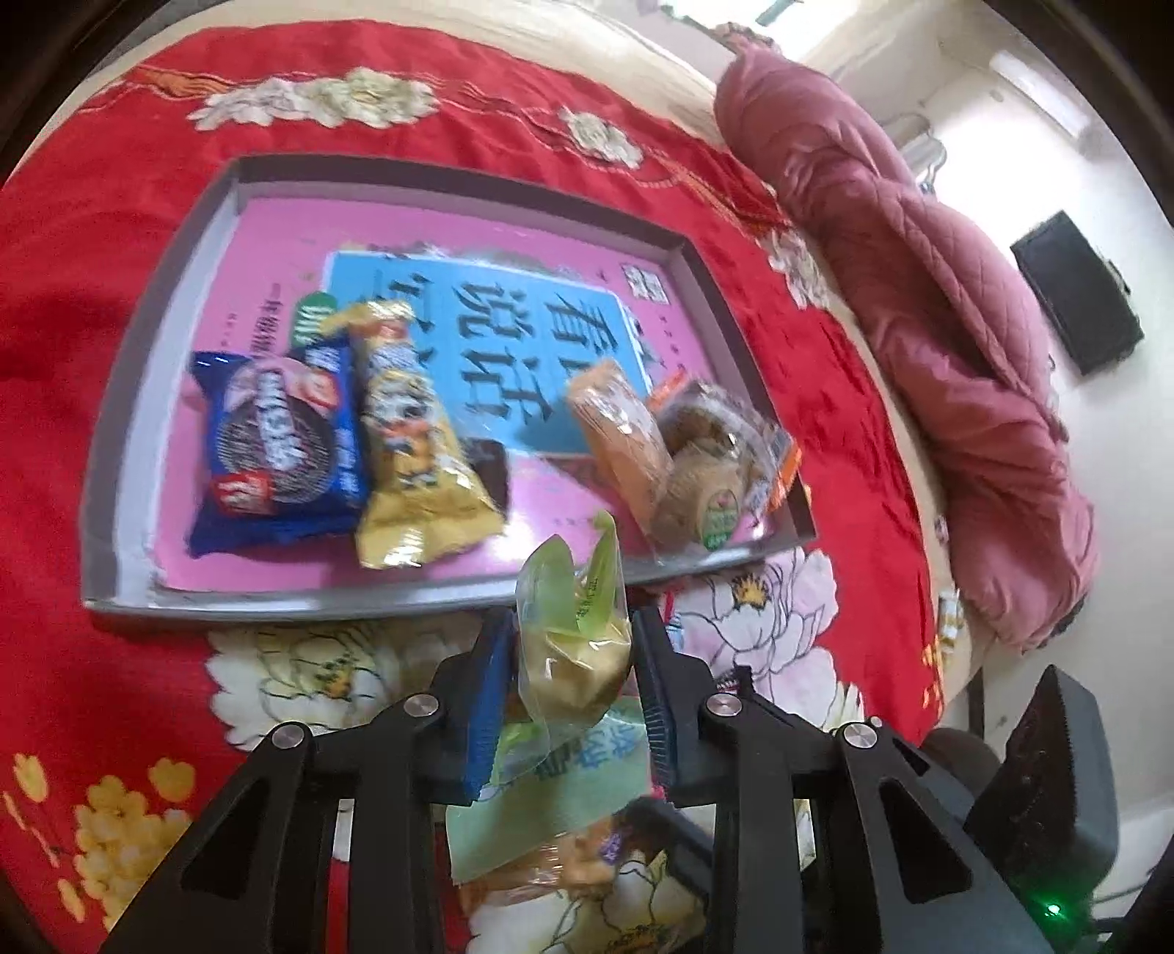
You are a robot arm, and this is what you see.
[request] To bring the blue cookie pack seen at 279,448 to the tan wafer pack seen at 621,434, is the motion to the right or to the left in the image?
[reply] right
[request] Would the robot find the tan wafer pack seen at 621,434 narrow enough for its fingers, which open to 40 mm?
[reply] yes
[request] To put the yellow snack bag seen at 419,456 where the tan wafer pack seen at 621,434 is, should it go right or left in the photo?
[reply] right
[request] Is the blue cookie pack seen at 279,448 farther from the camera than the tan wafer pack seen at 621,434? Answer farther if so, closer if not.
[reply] closer
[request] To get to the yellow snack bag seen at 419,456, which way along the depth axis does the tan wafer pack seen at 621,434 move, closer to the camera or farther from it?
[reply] closer
